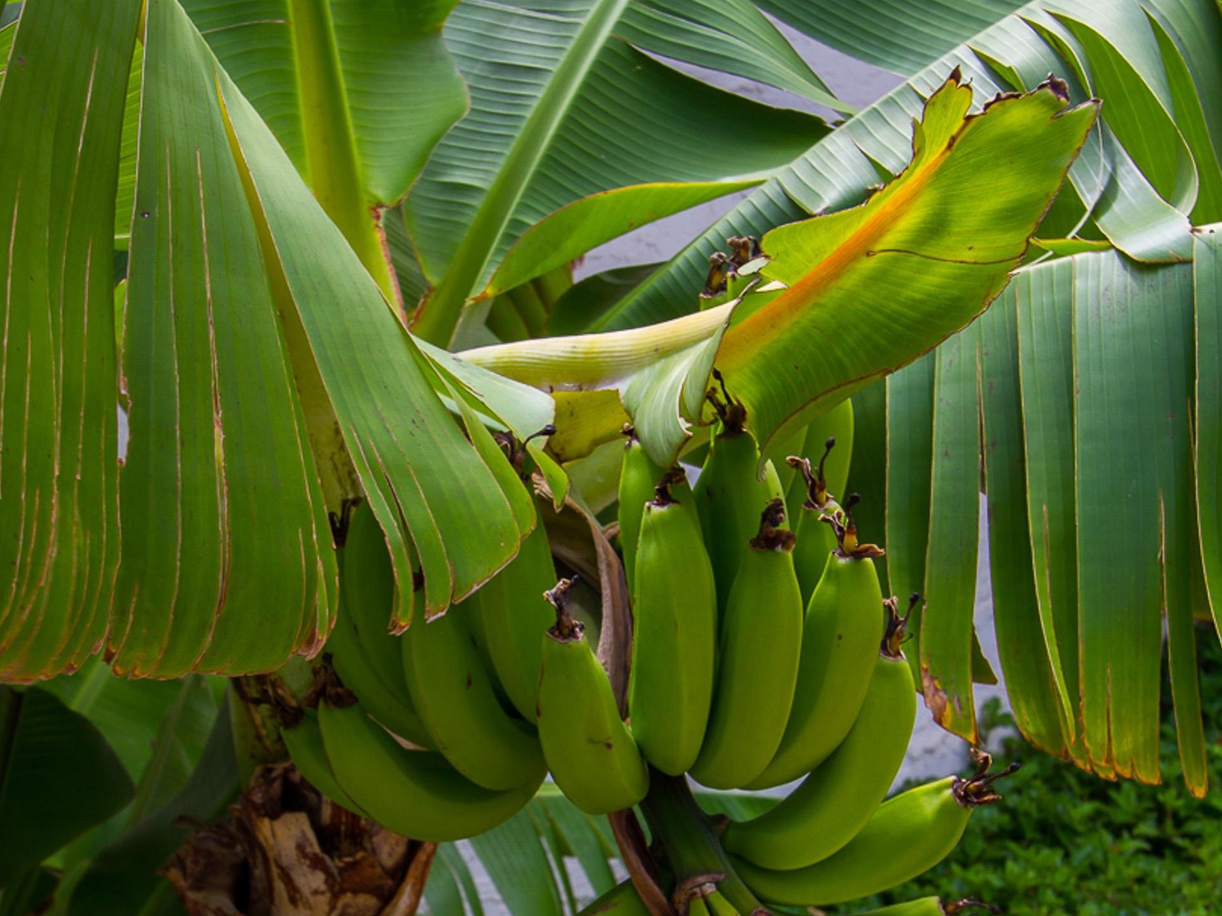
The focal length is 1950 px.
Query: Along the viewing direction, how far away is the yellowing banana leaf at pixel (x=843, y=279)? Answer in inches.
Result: 39.2 in
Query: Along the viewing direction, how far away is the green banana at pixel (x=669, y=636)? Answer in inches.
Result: 38.7 in
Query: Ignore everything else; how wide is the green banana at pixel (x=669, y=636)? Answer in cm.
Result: 3.9 cm
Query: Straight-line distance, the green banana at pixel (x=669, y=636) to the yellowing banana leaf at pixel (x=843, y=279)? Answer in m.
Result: 0.205 m
